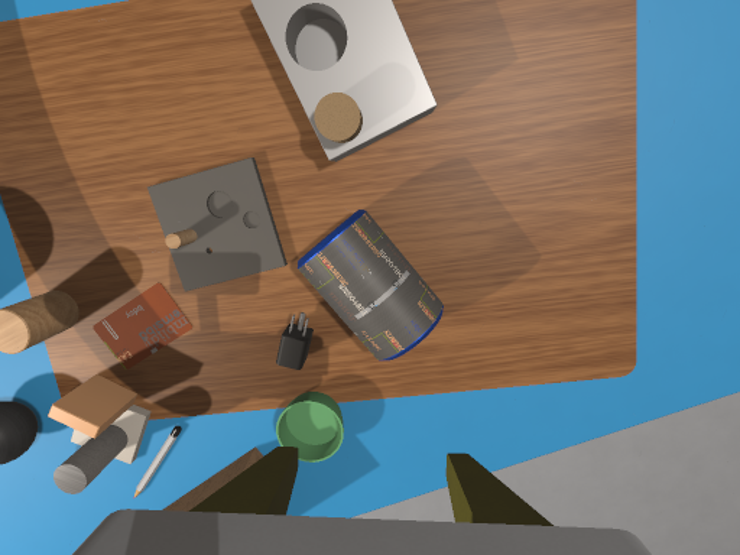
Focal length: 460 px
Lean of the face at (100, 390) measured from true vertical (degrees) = 0
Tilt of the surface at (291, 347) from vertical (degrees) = 89
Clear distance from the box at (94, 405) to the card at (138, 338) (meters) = 0.02
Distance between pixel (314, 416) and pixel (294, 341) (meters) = 0.09
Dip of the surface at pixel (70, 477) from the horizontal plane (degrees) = 0
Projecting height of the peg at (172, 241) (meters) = 0.03
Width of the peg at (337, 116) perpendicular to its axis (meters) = 0.03
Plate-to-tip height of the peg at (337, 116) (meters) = 0.03
